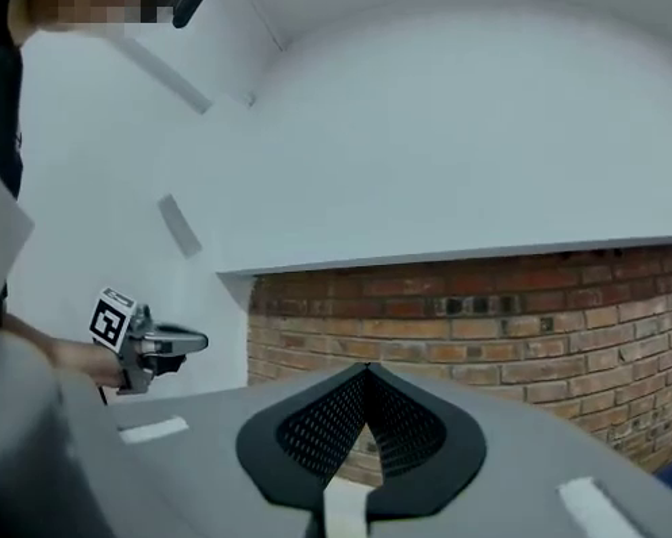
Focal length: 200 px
What's the distance from my viewpoint to the point at (342, 441)?
=> 8.3 centimeters
What's the camera depth reading for the point at (356, 380)?
=> 9.4 centimeters
Let me know the depth of the point at (413, 115).
=> 45.0 centimeters
please estimate depth for the point at (423, 160)
=> 41.3 centimeters
The point at (200, 187) or the point at (249, 114), farther from camera?
=> The point at (249, 114)
How far away does the point at (361, 396) sit from the point where this was shot?
=> 9.6 centimeters
how far is it the point at (342, 441) to the point at (200, 187)
=> 85.5 centimeters
